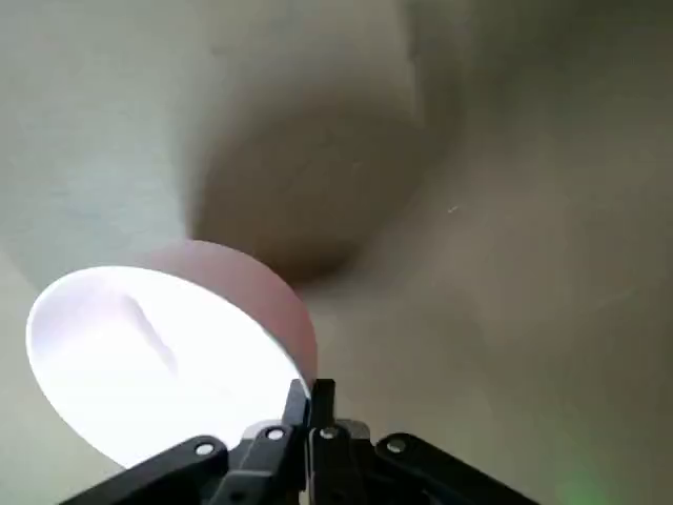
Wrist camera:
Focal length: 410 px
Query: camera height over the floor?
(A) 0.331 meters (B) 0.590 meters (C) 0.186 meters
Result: (C)
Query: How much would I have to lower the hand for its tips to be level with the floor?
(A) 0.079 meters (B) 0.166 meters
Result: (A)
